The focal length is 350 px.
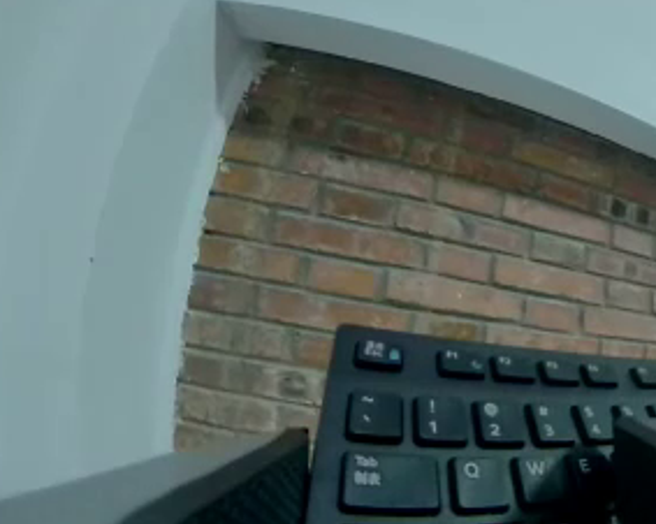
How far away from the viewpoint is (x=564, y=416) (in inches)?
3.33

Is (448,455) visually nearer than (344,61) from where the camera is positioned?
Yes

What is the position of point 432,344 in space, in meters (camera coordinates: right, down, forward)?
(0.031, 0.026, 0.105)

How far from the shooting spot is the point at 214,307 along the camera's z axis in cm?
56.2

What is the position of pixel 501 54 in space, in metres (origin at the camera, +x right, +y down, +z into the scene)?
(0.223, -0.299, 0.407)

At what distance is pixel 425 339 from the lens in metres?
0.106

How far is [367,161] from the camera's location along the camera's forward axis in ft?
1.850

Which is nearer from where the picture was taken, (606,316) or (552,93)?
(552,93)

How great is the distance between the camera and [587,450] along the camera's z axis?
0.254 feet

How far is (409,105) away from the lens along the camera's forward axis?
0.566 m

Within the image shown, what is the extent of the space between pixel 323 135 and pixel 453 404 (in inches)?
21.41

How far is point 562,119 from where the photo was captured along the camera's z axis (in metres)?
0.478

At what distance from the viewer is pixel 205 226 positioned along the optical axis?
1.893 feet

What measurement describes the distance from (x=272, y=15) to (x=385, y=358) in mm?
533

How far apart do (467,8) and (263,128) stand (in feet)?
1.206

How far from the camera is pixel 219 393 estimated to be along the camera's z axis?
550 mm

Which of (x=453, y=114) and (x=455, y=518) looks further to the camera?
(x=453, y=114)

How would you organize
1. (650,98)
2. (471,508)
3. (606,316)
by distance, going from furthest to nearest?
(606,316)
(650,98)
(471,508)

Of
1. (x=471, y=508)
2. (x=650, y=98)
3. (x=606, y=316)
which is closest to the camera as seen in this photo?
(x=471, y=508)

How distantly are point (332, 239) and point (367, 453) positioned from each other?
47.8 cm

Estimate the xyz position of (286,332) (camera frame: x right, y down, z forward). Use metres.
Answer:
(-0.065, 0.106, 0.549)

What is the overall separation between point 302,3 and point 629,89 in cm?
51.7

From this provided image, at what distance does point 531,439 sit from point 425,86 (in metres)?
0.613
